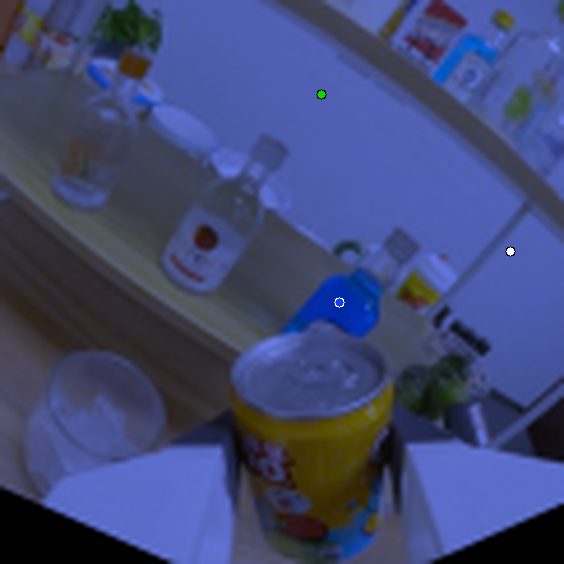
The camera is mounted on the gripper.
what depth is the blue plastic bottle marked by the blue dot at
22.1cm

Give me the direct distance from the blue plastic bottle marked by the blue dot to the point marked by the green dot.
181.1cm

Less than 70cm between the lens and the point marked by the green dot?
no

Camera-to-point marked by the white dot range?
204.1cm

